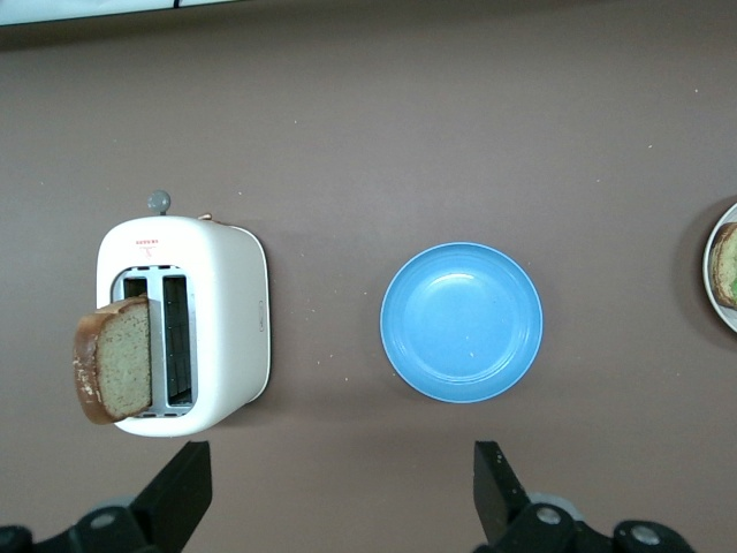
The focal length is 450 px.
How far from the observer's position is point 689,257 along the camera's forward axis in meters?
0.549

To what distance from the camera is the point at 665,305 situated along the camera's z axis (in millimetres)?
552

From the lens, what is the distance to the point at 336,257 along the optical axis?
0.587 meters

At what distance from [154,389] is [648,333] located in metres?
0.575

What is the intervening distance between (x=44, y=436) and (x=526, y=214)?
28.69 inches

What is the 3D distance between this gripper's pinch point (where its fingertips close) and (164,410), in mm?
347

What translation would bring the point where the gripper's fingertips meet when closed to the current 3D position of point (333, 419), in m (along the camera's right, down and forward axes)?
(-0.041, 0.121, 0.424)

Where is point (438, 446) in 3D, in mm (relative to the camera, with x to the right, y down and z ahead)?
(85, 214, 576)

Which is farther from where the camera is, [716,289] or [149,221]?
[716,289]

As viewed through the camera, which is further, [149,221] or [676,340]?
[676,340]

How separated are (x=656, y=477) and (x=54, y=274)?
84.5 cm

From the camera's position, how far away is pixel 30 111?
62.5 cm

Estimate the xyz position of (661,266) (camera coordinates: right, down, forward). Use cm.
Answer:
(36.1, -1.8, 55.2)

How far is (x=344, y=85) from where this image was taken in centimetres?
58.5

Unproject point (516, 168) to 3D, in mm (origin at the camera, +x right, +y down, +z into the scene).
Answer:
(183, -143, 566)

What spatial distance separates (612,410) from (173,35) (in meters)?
0.763

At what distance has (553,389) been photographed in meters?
0.564

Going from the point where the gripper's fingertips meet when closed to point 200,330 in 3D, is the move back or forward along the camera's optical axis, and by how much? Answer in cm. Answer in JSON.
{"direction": "forward", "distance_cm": 27.2}

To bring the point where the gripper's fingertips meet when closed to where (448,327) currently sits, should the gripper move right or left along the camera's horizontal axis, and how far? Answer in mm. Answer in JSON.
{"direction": "right", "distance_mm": 107}

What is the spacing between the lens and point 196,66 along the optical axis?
0.603 metres

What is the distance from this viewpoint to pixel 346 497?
1.927 ft

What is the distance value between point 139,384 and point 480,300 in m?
0.392

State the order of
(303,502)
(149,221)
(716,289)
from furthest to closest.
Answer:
(303,502) → (716,289) → (149,221)

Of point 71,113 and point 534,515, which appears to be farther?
point 71,113

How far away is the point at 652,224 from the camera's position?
0.552 metres

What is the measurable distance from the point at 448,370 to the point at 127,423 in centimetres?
36.4

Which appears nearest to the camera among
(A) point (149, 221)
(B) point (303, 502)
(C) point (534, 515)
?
(C) point (534, 515)
